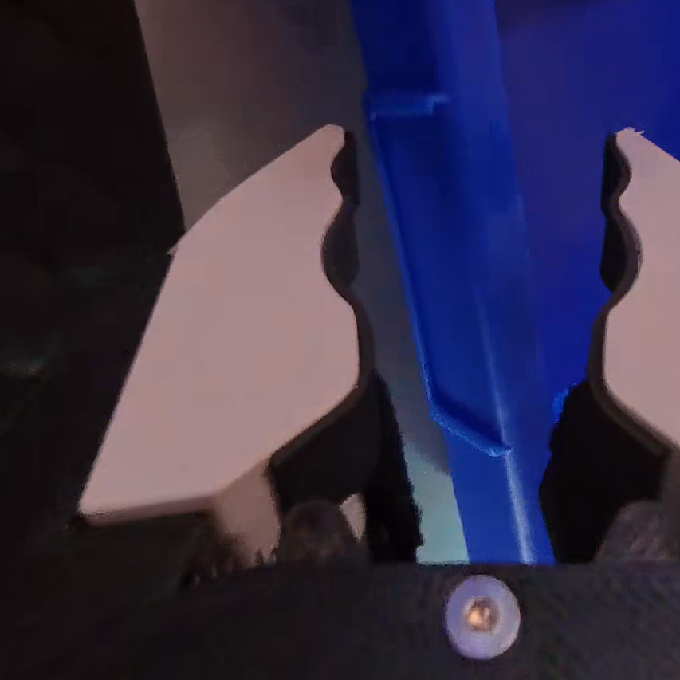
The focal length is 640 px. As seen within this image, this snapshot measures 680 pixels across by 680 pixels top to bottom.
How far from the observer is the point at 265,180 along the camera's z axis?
109 millimetres

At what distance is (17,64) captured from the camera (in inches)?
3.90

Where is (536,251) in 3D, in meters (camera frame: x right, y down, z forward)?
(0.064, -0.028, 0.201)

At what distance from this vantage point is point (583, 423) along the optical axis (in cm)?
7.7

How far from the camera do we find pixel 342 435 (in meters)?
0.078

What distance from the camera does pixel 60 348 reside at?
0.385ft

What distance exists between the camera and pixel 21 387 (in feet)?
0.384

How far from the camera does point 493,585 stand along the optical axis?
0.188ft

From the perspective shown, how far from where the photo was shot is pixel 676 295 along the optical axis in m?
0.079

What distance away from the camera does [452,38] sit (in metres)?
0.100
